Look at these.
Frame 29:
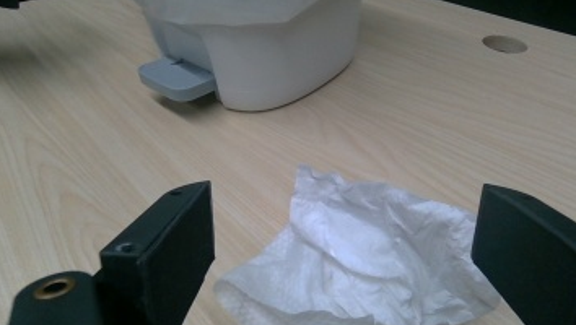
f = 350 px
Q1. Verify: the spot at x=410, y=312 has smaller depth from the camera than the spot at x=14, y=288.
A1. Yes

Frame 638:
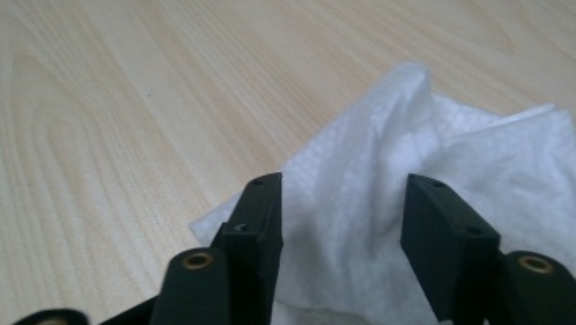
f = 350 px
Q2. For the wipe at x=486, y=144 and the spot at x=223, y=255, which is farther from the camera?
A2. The wipe at x=486, y=144

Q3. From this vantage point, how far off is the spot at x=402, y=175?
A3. 9.4 centimetres

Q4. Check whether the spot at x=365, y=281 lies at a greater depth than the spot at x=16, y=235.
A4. No

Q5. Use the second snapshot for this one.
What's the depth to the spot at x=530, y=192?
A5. 9.1 centimetres

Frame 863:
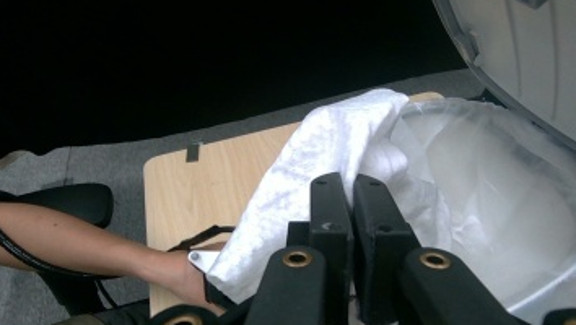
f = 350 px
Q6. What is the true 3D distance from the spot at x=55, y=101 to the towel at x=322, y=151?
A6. 134.3 centimetres

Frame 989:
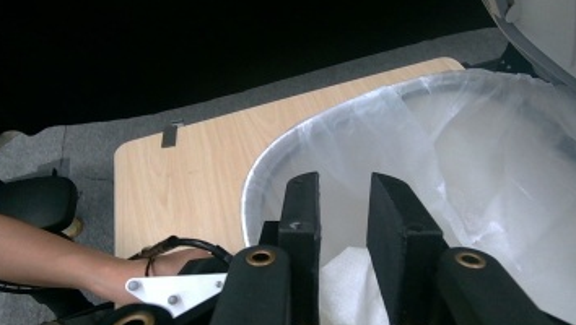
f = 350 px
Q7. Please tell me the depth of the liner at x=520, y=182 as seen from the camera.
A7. 23.1 centimetres

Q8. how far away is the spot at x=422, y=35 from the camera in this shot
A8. 145.1 centimetres

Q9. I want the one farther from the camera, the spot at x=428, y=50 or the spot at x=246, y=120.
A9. The spot at x=428, y=50

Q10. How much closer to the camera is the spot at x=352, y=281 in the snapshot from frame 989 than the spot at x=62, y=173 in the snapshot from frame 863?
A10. 126.1 centimetres

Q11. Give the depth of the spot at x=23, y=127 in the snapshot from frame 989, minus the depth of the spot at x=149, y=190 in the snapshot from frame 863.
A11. 67.0 centimetres

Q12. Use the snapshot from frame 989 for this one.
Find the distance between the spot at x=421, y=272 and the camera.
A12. 7.2 centimetres

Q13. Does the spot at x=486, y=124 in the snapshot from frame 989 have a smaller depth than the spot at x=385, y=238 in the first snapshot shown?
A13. No

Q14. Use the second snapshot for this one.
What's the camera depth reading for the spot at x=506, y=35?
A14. 14.2 centimetres

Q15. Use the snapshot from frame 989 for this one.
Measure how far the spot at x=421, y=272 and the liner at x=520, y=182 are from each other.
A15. 20.6 centimetres

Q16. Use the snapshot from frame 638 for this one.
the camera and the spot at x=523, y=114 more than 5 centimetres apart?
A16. Yes

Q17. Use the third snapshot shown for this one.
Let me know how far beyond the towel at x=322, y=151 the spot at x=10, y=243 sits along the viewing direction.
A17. 28.7 centimetres

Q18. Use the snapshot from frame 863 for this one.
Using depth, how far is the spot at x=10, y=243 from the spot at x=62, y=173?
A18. 125.6 centimetres

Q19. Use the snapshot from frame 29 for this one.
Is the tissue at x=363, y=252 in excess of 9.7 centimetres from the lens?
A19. Yes

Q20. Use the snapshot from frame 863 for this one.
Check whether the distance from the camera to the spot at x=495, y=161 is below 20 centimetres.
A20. No

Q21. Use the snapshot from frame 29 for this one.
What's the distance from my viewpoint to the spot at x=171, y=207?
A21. 8.2 centimetres

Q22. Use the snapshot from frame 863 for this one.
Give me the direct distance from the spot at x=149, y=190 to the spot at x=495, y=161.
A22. 49.8 centimetres

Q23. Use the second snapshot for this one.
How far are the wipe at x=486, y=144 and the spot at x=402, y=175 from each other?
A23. 2.7 centimetres

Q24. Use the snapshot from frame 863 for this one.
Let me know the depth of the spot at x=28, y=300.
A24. 116.1 centimetres

